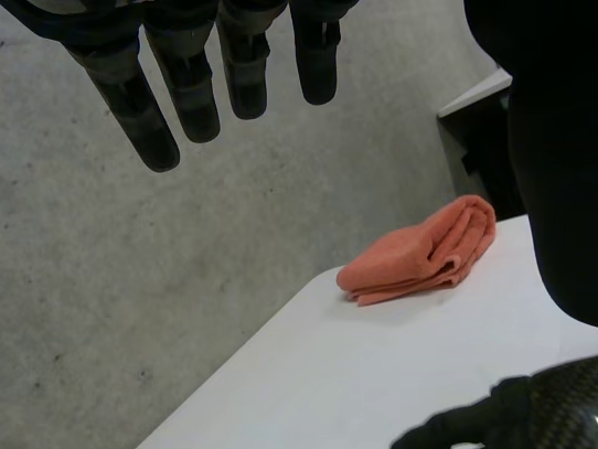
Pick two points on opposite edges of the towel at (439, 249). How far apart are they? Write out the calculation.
True size: about 24.7 cm
Opposite edges: (349, 295), (495, 222)
Size in pixels = sqrt((495 - 349)^2 + (295 - 222)^2) = 163 px
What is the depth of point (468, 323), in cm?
47.7
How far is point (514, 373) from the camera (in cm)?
37.0
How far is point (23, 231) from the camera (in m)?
0.56
